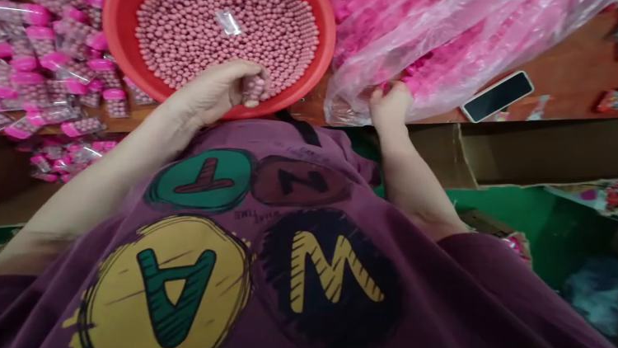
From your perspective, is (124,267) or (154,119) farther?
(154,119)

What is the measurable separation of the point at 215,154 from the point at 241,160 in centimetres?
2.8

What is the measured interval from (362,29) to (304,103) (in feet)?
0.696

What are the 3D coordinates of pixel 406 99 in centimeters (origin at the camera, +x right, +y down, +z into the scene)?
(17.2, -17.5, 45.3)

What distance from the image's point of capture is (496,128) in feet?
3.393

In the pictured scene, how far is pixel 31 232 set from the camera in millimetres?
237

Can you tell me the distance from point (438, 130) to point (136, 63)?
71.2 centimetres

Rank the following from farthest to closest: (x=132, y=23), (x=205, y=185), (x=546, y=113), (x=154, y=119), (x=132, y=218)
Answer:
(x=546, y=113) > (x=132, y=23) > (x=154, y=119) > (x=205, y=185) > (x=132, y=218)

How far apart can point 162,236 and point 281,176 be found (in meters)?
0.122

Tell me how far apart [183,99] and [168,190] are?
0.143 meters

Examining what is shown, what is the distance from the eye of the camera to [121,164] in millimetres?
259

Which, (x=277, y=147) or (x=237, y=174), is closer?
(x=237, y=174)

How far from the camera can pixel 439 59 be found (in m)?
0.460

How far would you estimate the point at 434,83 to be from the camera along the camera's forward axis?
51.6cm

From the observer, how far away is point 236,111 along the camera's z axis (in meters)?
0.406

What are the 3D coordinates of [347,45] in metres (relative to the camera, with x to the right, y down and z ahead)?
(0.070, -0.305, 0.424)

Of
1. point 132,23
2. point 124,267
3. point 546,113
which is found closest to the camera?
point 124,267

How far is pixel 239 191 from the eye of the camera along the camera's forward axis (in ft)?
0.679

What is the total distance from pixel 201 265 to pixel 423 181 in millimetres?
325

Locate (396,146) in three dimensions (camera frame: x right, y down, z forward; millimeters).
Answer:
(139, -62, 426)

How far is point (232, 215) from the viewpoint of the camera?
0.647 feet

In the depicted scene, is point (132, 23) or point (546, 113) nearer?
point (132, 23)

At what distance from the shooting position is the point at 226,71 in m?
0.254
